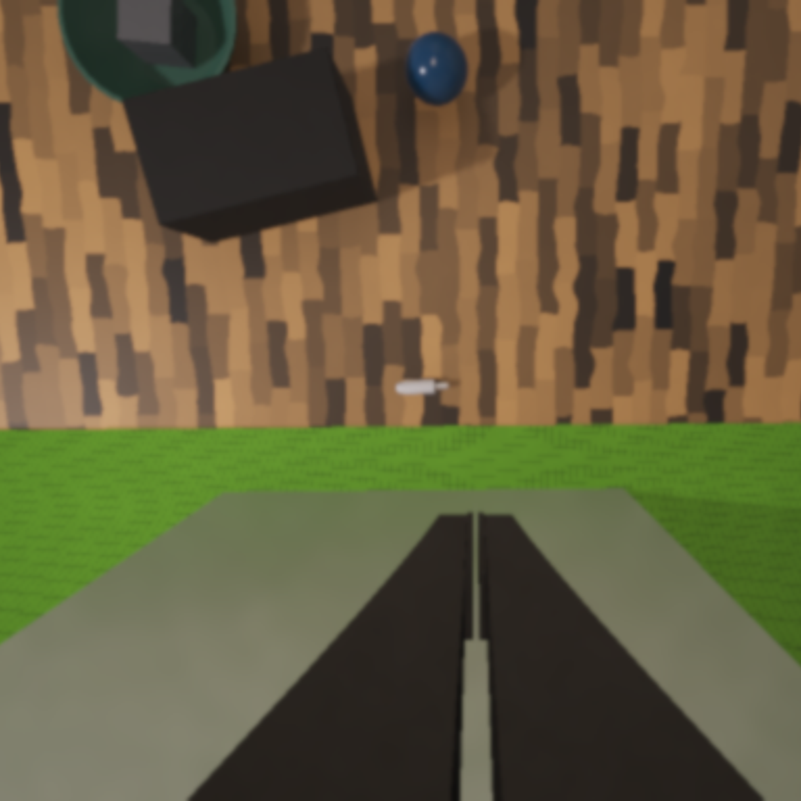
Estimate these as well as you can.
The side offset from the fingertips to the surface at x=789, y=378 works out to 0.238 metres right.
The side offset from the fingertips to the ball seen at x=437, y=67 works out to 0.025 metres left.
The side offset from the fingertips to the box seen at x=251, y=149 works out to 0.134 metres left.
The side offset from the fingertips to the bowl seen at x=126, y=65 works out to 0.243 metres left.
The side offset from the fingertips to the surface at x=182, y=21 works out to 0.194 metres left.
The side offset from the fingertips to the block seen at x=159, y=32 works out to 0.202 metres left.
